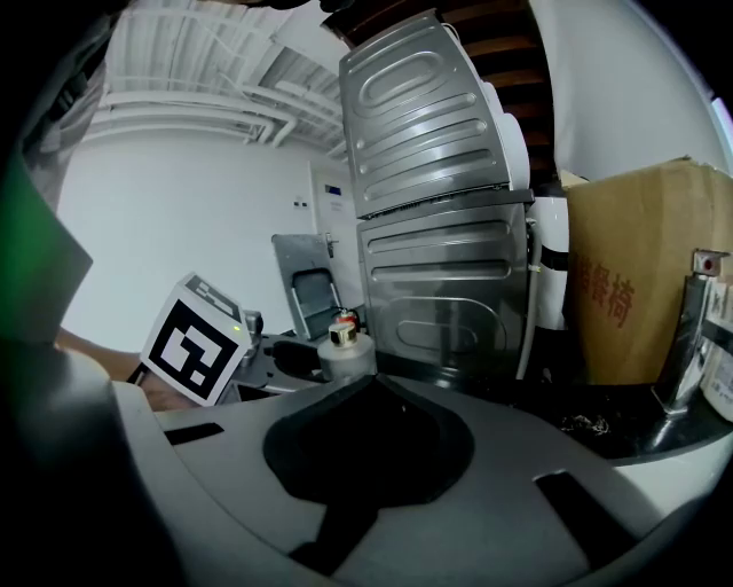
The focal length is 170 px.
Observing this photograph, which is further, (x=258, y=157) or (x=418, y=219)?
(x=258, y=157)

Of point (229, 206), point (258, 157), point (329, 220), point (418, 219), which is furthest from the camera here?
point (329, 220)

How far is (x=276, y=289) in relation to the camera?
160.3 cm

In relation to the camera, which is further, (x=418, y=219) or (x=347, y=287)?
(x=347, y=287)

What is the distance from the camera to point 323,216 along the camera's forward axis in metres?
2.08

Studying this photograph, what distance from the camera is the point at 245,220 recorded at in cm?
135.2

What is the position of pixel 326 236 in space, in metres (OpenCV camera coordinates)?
(-0.587, -0.700, 2.123)

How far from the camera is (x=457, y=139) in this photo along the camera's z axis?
0.32 m

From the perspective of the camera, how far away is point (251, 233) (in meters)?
1.40

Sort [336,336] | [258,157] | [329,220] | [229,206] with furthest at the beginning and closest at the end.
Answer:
[329,220], [258,157], [229,206], [336,336]

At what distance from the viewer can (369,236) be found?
55.0cm

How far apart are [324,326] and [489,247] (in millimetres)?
1705

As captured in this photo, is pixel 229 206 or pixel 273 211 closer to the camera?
pixel 229 206

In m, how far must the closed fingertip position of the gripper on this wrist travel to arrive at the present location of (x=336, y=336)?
0.07

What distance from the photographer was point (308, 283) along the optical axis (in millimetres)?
1695

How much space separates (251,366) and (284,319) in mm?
1754

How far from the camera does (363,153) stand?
0.48m

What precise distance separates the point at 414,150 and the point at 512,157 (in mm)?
255

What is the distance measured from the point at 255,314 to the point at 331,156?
2822 millimetres

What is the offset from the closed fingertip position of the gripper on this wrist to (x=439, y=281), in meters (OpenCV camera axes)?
(0.188, -0.080, 0.345)

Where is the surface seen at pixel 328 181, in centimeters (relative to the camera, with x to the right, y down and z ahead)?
(-61.4, -150.9, 210.9)

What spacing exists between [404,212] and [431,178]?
11.7cm

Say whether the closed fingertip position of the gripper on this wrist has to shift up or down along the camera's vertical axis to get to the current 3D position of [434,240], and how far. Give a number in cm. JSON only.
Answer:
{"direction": "up", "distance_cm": 18.8}

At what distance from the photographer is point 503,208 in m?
0.32

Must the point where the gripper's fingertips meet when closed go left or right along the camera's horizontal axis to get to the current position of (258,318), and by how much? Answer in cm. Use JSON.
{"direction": "left", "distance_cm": 10.3}

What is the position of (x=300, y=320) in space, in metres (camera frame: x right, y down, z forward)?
(-0.695, 0.282, 1.582)

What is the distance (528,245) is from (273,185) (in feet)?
7.05
